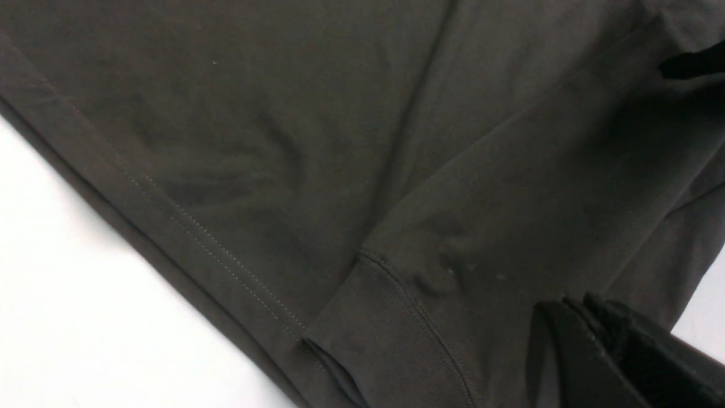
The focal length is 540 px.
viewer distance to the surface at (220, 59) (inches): 11.7
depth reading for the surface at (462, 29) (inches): 12.6
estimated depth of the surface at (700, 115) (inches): 13.0
